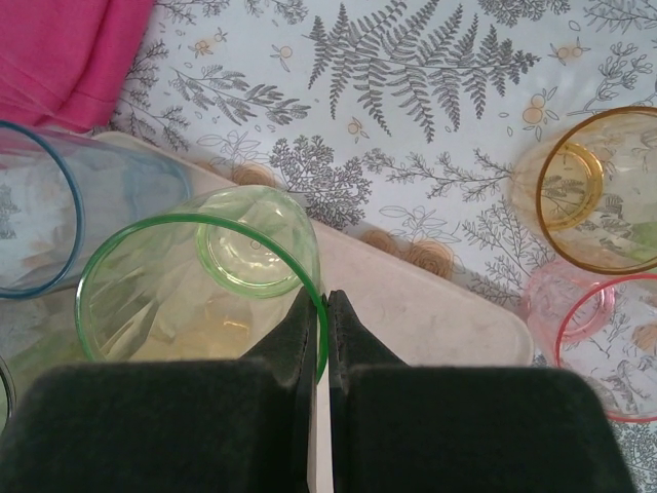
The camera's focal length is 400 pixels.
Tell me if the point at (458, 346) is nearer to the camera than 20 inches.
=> Yes.
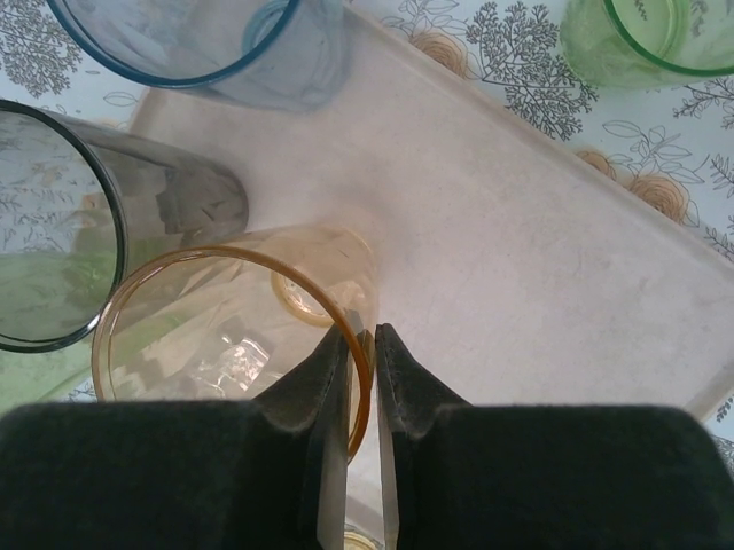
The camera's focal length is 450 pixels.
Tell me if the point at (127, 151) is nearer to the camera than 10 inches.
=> Yes.
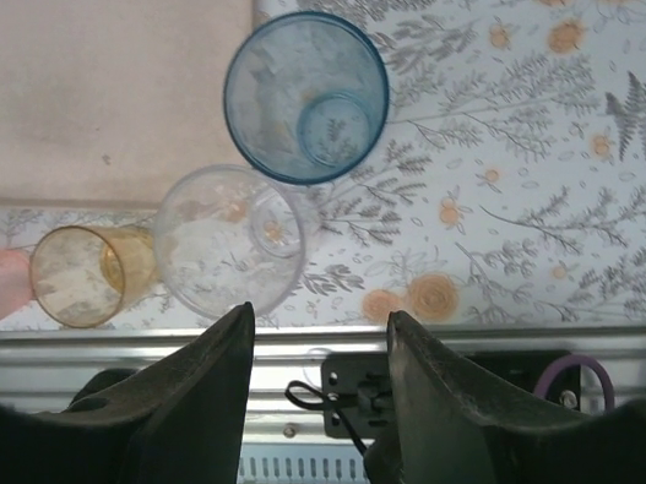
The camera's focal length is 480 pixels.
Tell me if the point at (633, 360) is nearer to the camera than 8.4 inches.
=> No.
